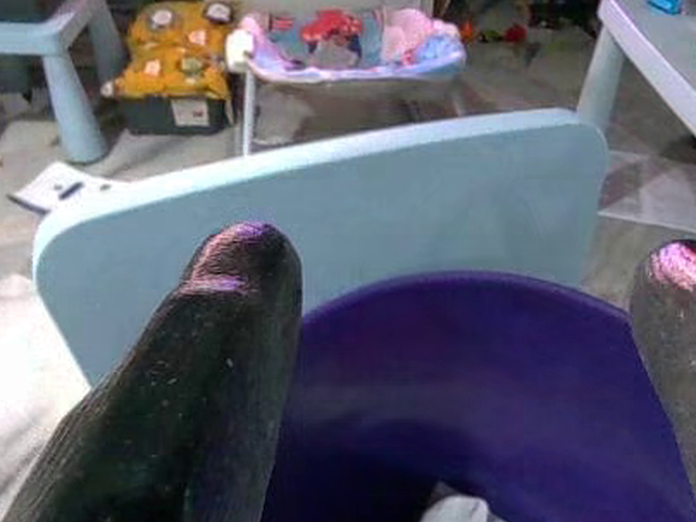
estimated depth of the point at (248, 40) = 119.9 cm.
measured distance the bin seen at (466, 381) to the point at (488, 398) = 2.1 cm.
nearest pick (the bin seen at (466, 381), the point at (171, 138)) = The bin seen at (466, 381).
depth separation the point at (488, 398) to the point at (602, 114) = 69.0 cm.
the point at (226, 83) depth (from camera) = 141.1 cm.
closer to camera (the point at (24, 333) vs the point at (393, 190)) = The point at (393, 190).
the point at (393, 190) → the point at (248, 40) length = 86.4 cm.
